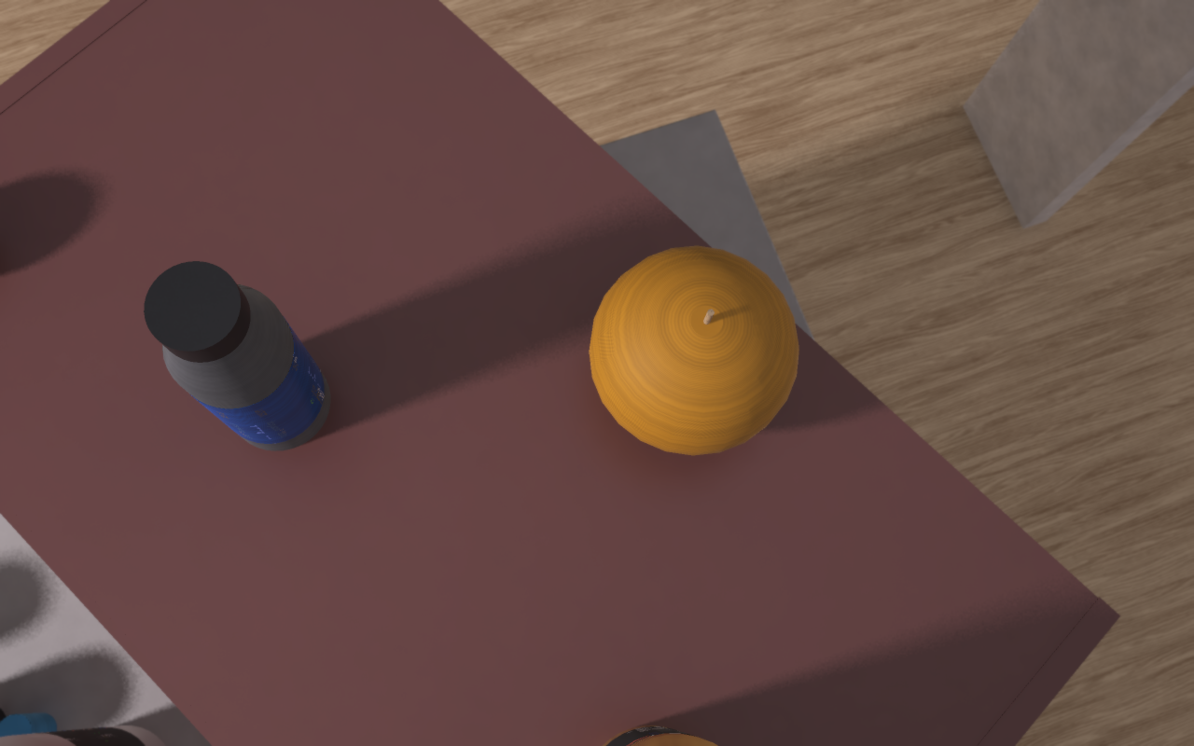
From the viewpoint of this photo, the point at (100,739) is 73.4 cm away.
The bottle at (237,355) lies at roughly 37.6 cm from the camera.
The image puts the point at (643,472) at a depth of 48.0 cm.
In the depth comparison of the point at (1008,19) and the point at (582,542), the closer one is the point at (582,542).
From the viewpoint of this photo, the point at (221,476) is 47.2 cm away.
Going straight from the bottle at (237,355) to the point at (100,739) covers 47.6 cm.
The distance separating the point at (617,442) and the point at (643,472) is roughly 1.6 cm.
